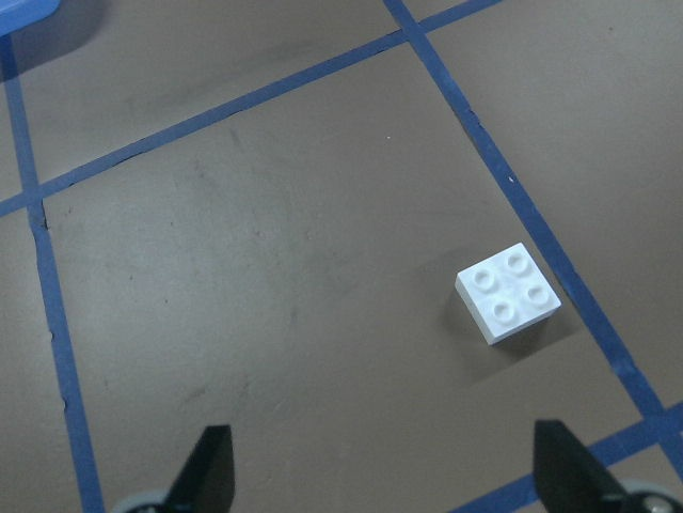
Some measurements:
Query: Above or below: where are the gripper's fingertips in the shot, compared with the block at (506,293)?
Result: The gripper's fingertips appear below the block at (506,293) in the shot.
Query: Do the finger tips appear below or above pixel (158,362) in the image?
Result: The finger tips appear below pixel (158,362) in the image.
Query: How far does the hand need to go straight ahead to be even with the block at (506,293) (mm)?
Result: About 54 mm, forward only.
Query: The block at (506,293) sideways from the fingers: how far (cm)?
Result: Estimate: 5.7 cm right.
